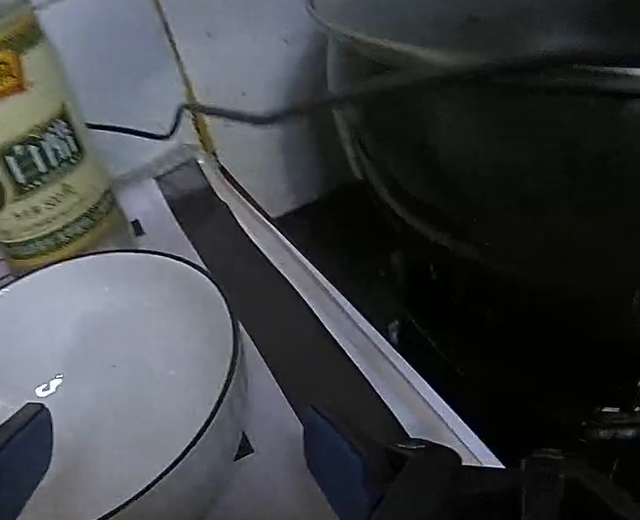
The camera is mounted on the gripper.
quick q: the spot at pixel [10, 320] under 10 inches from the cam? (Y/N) Y
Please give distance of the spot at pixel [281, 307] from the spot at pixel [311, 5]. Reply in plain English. About 4.9 inches.
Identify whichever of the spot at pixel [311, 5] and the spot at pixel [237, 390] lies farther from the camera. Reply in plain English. The spot at pixel [311, 5] lies farther out.
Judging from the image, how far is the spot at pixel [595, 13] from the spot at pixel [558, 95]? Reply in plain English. 1.5 inches
